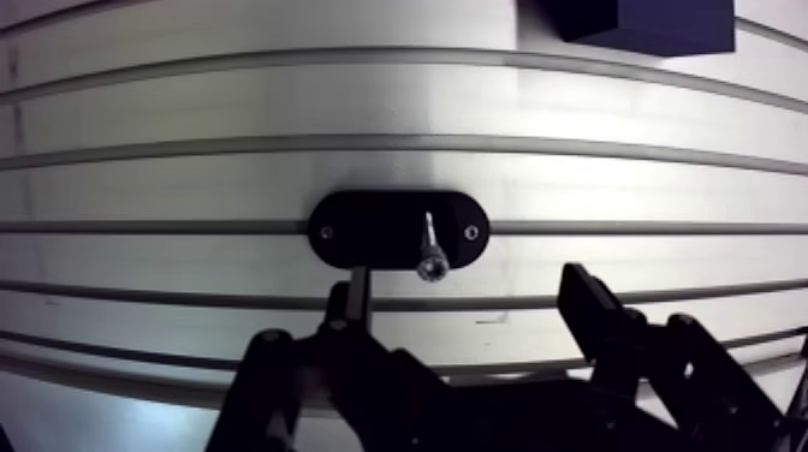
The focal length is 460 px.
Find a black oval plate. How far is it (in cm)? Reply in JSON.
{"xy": [391, 229], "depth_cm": 25.7}
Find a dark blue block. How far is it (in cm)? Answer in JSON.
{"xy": [637, 23], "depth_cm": 17.1}
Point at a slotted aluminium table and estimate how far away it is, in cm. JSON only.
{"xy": [180, 168], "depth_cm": 26.2}
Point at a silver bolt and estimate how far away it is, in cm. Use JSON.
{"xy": [429, 249], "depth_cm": 22.6}
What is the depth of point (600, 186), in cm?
26.3
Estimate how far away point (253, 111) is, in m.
0.252
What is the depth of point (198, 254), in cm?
27.7
